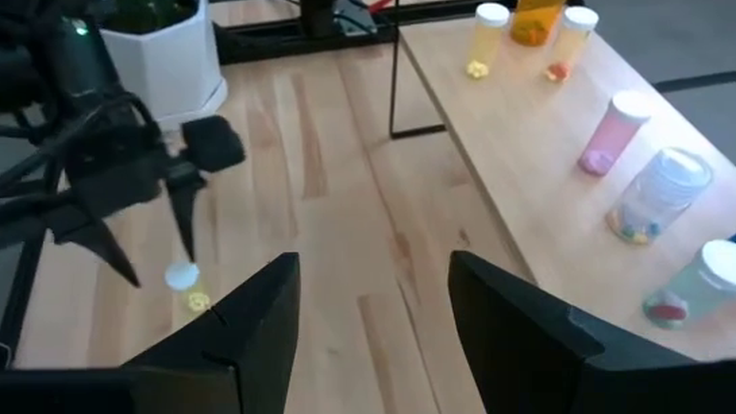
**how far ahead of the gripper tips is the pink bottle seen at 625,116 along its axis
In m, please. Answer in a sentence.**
For the fingertips to be even with the pink bottle seen at 625,116, the arm must advance 0.19 meters.

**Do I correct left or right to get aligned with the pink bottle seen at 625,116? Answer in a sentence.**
The side of the gripper that the pink bottle seen at 625,116 is on is the right.

